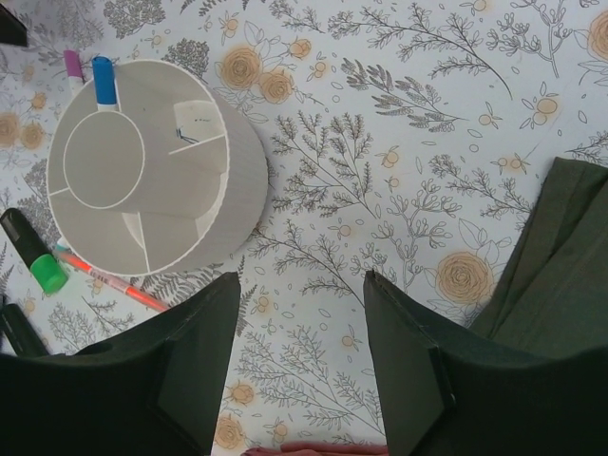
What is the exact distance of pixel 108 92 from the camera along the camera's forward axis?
25.6 centimetres

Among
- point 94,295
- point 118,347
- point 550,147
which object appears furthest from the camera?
point 94,295

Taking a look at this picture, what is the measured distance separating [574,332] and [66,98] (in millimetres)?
494

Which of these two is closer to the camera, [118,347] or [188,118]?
[118,347]

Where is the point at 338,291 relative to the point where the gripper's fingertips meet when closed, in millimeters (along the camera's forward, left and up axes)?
(157, -29, -29)

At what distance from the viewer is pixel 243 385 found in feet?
1.07

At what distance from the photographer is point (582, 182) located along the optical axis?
9.88 inches

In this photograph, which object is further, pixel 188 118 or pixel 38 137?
pixel 38 137

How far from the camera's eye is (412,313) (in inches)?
3.87

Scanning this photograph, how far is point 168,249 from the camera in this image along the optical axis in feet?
0.87

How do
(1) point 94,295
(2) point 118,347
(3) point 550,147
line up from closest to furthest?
(2) point 118,347 → (3) point 550,147 → (1) point 94,295

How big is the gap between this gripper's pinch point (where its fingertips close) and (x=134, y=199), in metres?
0.14

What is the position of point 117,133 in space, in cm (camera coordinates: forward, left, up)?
(23.8, 12.0, 6.3)

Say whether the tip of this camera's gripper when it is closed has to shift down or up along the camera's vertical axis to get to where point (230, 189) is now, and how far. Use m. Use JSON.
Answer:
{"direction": "up", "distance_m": 0.046}

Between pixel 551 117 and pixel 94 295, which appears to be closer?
pixel 551 117

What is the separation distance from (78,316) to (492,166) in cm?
40.7

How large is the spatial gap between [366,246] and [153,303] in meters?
0.20

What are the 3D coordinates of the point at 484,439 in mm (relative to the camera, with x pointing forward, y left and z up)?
(56, -27, -32)

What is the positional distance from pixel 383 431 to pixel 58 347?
332 millimetres

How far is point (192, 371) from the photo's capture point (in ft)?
0.29

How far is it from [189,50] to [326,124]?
0.16m

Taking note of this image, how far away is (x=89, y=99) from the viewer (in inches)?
10.69

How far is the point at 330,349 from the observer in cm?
30.6

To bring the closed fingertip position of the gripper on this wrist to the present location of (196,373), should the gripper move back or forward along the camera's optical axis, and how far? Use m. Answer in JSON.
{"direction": "back", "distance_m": 0.058}

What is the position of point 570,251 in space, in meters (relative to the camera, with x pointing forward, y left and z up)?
(0.245, -0.177, -0.013)

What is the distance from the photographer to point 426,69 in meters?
0.29

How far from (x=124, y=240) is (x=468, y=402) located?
30.3 cm
